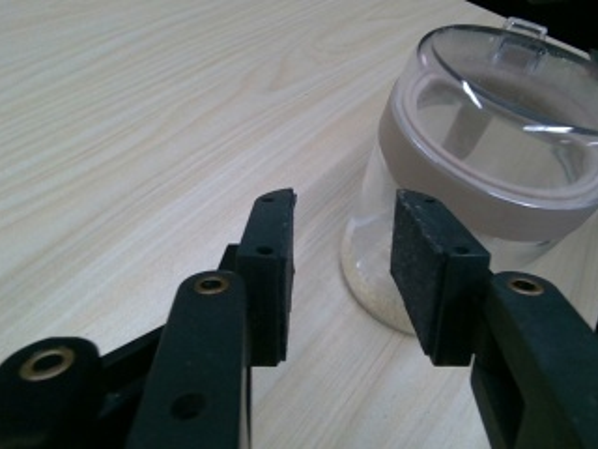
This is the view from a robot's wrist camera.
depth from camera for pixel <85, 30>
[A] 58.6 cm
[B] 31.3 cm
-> B
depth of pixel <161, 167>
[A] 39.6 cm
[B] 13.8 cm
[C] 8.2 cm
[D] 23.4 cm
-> D
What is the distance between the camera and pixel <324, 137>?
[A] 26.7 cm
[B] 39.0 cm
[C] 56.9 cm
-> A
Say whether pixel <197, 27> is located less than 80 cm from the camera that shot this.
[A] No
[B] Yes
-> B
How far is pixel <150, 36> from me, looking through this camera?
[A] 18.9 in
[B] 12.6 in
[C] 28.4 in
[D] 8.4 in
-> B
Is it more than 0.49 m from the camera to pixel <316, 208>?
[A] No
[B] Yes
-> A
